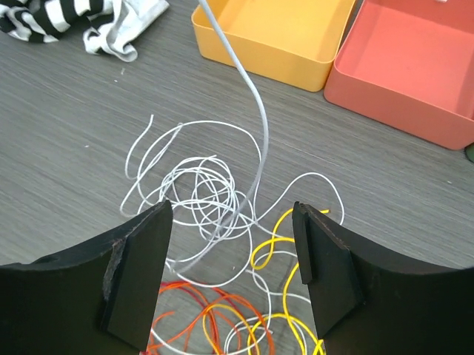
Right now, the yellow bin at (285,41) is 338 millimetres from the gripper tips.
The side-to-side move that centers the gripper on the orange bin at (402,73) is 220 millimetres to the right.
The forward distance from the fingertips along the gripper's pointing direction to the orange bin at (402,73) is 270 millimetres.
